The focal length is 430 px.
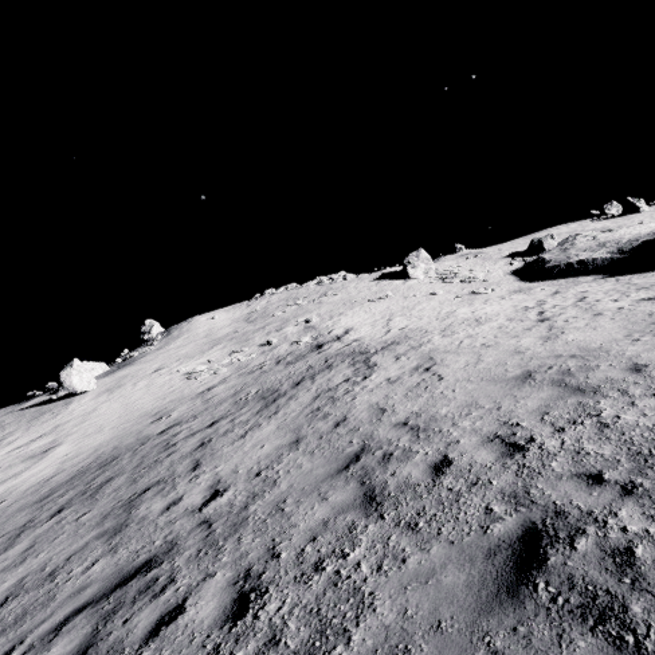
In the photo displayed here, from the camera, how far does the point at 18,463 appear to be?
19066mm

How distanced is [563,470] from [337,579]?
2892mm

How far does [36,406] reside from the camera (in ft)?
101

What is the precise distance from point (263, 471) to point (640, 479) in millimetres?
6469

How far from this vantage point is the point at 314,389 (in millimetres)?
14103

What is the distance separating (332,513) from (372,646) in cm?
261

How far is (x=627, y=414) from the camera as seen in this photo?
6071 mm

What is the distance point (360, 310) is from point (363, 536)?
3111 centimetres

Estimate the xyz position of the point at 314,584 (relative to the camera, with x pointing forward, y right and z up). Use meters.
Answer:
(4.62, -0.15, -2.85)

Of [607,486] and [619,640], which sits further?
[607,486]

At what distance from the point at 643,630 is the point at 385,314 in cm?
2967

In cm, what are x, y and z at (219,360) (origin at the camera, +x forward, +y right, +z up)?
(2999, -774, -243)

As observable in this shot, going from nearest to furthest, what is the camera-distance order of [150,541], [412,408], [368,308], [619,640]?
[619,640], [150,541], [412,408], [368,308]

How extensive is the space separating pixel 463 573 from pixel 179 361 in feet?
103

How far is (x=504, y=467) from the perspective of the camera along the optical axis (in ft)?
18.6

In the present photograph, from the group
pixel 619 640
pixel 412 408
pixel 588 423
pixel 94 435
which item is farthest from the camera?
pixel 94 435

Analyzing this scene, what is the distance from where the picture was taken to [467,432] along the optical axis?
7148mm

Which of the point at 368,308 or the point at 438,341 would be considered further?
the point at 368,308

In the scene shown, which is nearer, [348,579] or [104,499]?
[348,579]

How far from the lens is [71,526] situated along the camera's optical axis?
972 centimetres

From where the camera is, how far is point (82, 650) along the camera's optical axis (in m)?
4.94

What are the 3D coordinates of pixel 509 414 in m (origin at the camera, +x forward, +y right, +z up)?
(7.41, 3.05, -1.49)

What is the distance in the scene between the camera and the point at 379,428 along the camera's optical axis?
29.2 ft
